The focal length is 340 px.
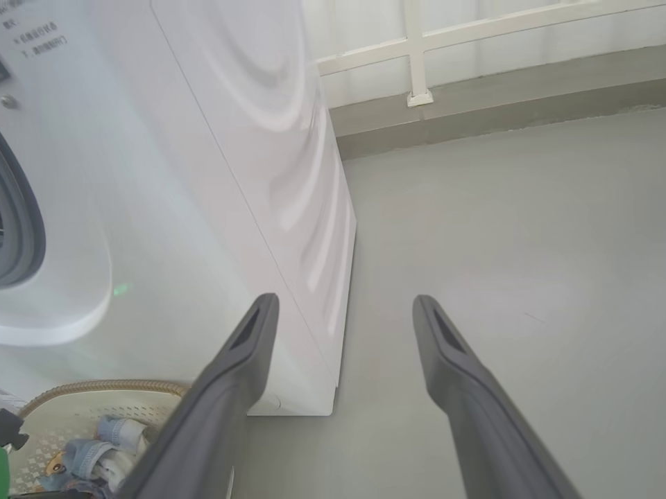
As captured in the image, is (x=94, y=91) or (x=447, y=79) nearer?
(x=94, y=91)

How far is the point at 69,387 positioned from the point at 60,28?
0.45 meters

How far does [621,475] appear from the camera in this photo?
1.065 ft

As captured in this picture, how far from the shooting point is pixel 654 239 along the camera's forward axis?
1.819 feet

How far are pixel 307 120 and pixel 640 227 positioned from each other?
596 mm

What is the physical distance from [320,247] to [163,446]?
17.26 inches

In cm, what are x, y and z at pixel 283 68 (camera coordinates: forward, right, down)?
(42.1, -5.9, -21.4)

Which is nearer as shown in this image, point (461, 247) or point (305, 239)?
point (305, 239)

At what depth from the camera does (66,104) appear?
0.20m

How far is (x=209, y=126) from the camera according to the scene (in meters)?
0.26

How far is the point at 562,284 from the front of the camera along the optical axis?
535 mm

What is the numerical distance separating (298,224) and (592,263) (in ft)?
1.61

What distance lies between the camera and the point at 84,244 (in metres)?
0.30

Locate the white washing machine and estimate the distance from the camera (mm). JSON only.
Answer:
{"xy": [183, 181], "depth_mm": 224}

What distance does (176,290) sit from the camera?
292mm

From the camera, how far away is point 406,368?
0.49 m

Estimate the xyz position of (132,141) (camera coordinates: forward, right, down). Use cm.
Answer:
(20.7, -11.9, -6.4)

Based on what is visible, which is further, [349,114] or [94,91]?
[349,114]
